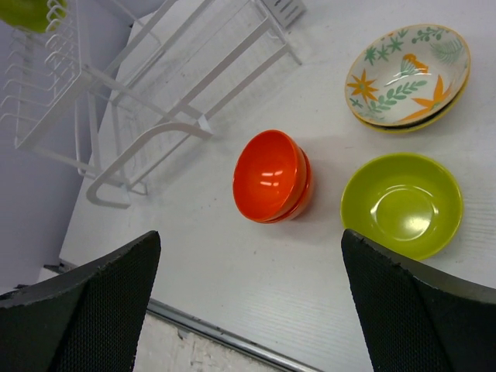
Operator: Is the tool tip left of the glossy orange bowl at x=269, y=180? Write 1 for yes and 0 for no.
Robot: 1
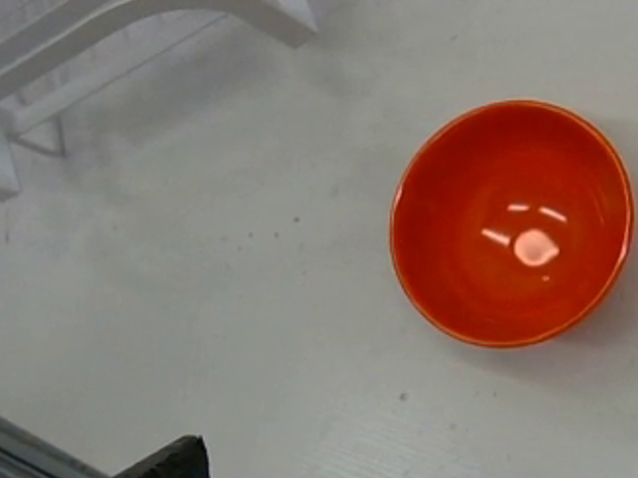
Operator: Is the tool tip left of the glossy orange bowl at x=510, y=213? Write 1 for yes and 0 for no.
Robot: 1
